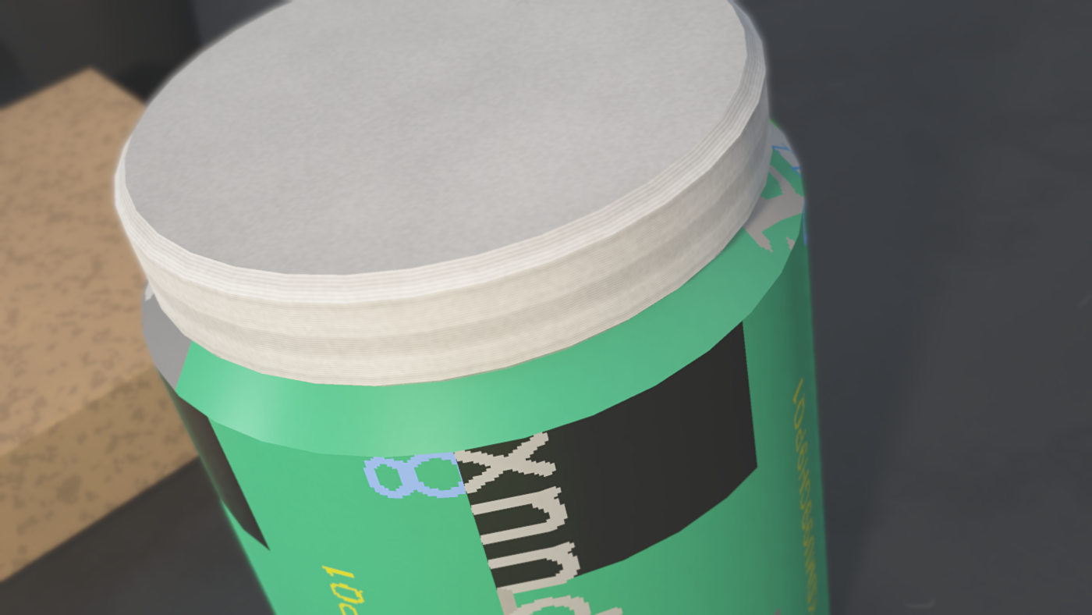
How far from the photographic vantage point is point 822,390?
257 millimetres

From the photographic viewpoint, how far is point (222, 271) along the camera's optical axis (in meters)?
0.131

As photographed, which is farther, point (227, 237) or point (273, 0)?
point (273, 0)

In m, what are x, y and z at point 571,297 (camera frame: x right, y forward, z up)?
(0.003, 0.129, 0.001)

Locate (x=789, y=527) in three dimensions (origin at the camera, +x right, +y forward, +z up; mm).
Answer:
(32, 169, -29)

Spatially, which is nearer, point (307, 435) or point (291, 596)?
point (307, 435)

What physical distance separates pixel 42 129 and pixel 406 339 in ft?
0.841

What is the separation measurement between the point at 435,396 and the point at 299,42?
2.38 inches

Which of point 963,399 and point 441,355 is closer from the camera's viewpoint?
point 441,355

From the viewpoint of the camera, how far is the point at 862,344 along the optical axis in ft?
0.870

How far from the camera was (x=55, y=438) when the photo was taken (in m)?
0.250

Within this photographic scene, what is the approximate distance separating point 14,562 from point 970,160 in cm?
23.1

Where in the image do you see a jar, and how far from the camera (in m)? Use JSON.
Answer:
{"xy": [489, 307], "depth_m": 0.126}

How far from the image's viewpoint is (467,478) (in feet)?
0.444

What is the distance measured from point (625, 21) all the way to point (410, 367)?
5.5 cm

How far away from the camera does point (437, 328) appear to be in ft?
0.417

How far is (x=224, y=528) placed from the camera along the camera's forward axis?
25.6cm

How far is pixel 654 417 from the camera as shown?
138mm
